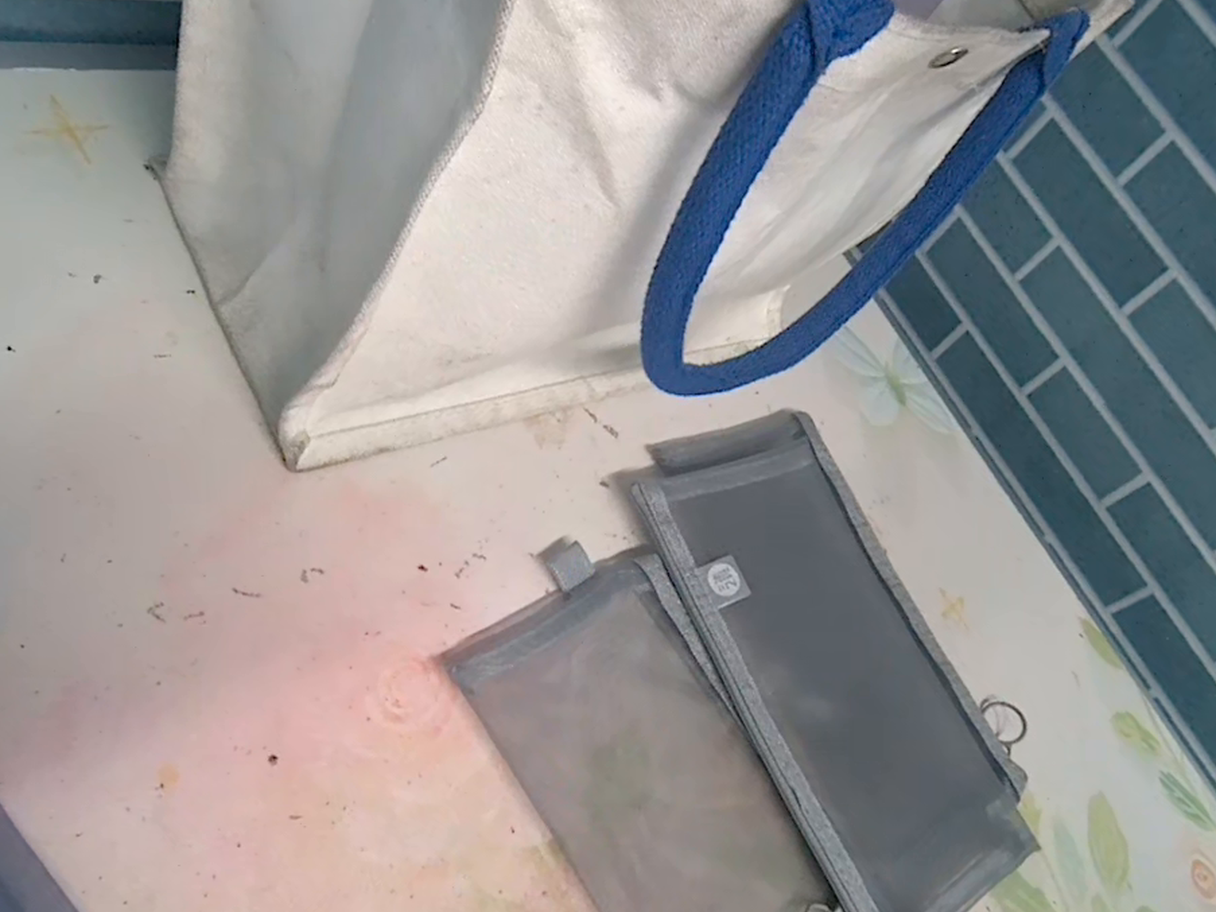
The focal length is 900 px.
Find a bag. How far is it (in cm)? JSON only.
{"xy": [493, 202], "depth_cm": 29.1}
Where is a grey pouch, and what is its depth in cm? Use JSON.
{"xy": [583, 679], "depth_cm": 37.6}
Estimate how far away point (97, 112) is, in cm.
39.6
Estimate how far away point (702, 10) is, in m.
0.244
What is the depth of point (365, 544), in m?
0.364
